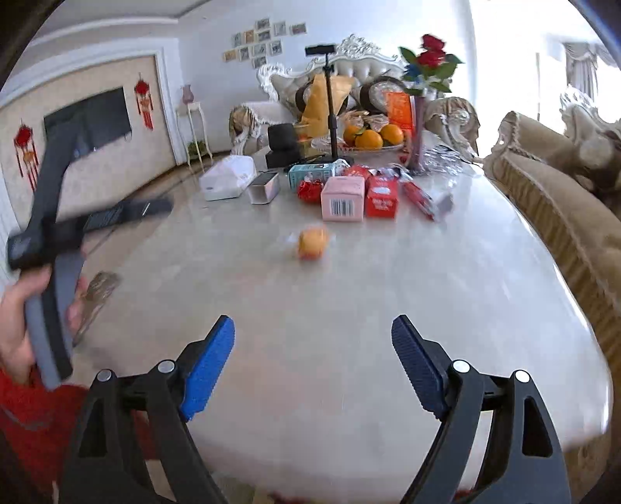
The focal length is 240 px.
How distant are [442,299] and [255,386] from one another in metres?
0.197

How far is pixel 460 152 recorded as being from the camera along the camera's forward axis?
1100 mm

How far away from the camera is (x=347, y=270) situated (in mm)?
270

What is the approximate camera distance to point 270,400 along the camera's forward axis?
0.157m

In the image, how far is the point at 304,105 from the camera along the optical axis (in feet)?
5.310

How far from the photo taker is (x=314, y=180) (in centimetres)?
43.9

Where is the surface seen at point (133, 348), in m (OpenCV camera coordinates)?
(-0.201, 0.104, 0.193)

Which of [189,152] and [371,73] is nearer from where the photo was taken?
[371,73]

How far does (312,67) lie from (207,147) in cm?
216.0

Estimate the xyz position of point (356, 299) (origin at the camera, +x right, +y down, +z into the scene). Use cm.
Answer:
(4.2, 4.5, 23.5)

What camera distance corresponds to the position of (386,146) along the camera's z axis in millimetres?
599

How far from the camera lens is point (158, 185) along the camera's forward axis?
2702mm

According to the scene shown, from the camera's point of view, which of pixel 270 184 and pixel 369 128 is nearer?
pixel 270 184

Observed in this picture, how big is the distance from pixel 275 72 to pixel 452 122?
160.3cm

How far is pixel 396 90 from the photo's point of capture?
138.3 centimetres

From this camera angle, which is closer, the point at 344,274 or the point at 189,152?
the point at 344,274

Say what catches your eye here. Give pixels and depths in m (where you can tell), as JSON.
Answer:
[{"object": "pale marble table", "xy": [388, 295], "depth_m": 0.234}, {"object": "phone stand", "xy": [332, 109]}, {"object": "sofa", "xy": [563, 217]}, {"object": "teal box", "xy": [311, 175], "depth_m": 0.436}, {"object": "rose vase", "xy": [421, 124], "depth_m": 0.447}, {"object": "white tissue pack", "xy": [227, 176], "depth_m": 0.465}]

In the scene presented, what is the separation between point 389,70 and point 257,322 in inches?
83.06
